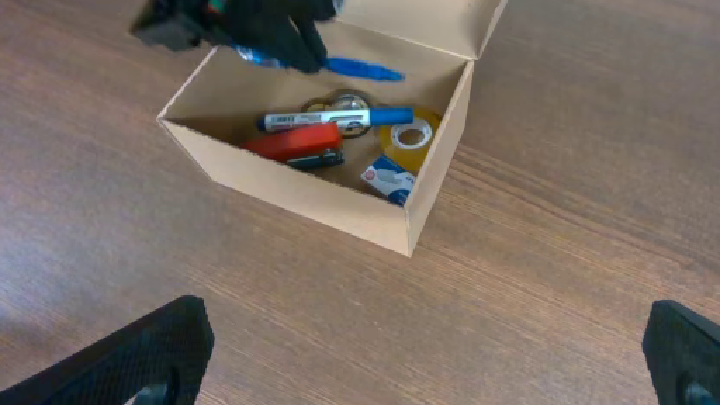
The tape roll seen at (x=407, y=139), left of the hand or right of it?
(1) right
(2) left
2
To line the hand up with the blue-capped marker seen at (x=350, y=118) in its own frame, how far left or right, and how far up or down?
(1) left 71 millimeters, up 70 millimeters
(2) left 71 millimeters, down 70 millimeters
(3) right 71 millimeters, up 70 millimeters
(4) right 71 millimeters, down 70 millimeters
2
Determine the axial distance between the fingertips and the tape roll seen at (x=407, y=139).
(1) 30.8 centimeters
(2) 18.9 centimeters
1
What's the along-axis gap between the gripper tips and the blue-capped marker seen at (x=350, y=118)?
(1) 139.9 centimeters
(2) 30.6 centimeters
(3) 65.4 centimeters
2
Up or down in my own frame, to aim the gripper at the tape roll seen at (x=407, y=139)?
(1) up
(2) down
2
